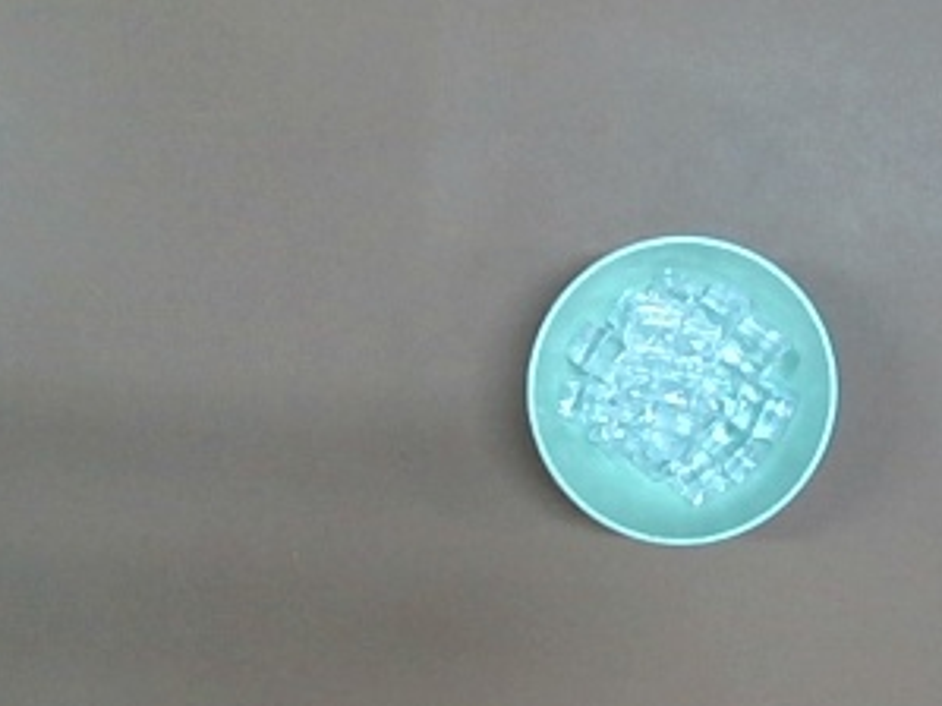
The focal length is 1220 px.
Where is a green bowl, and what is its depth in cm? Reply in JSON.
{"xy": [634, 505], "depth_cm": 55.8}
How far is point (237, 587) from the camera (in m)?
0.590
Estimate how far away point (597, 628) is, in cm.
59.7
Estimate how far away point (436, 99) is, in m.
0.559
